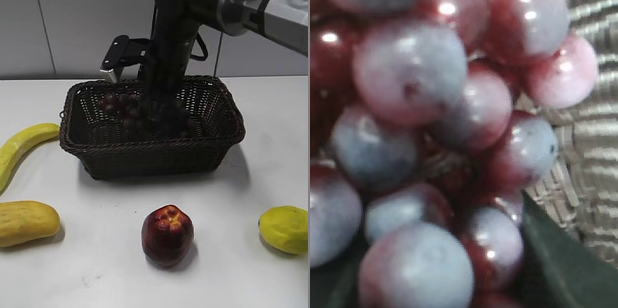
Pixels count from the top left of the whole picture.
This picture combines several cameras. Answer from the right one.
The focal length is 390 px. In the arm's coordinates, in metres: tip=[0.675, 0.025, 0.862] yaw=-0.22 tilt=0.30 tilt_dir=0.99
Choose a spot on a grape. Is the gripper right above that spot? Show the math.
Grape: at (402, 134)
Where the gripper would land: (446, 217)
Gap right in the image ~ -0.013 m
Gap up in the image ~ 0.031 m
Image right, in the arm's axes = (cos(yaw), sin(yaw)) = (cos(-0.22), sin(-0.22)) = (0.976, -0.218)
Image up, in the arm's axes = (-sin(yaw), cos(yaw)) = (0.218, 0.976)
Move = gap right * image right + gap up * image up = -0.013 * (0.976, -0.218) + 0.031 * (0.218, 0.976) = (-0.006, 0.033) m
New position = tip + move = (0.675, 0.025) + (-0.006, 0.033) = (0.669, 0.058) m
Distance to move = sqrt((-0.006)**2 + 0.033**2) = 0.034 m
Lined up (within 0.02 m)? 0.034 >= 0.02, so no
